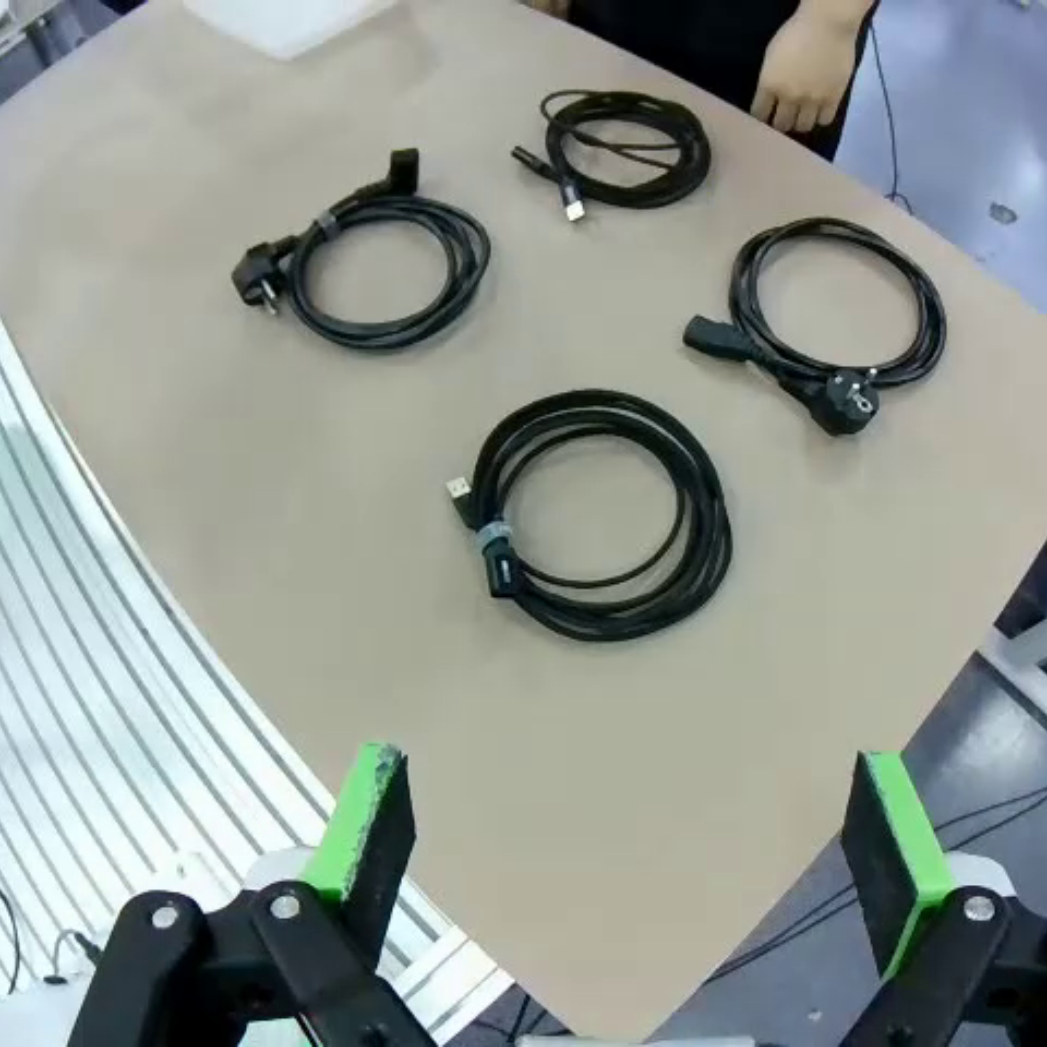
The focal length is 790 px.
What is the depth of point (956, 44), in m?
2.086
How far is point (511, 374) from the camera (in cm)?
51.5
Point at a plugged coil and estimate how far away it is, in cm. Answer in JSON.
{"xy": [840, 317], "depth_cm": 53.5}
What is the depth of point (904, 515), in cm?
47.9
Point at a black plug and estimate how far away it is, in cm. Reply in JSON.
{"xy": [258, 273], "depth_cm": 51.4}
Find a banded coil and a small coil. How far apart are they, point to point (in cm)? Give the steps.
Banded coil: at (598, 513), depth: about 47.9 cm
Small coil: at (614, 147), depth: about 58.9 cm
Difference in the image plane: about 30.5 cm
Depth difference = 58.9 - 47.9 = 11.0 cm
Total distance = sqrt(difference in the image plane^2 + depth difference^2) = sqrt(30.5^2 + 11.0^2) = 32.4 cm
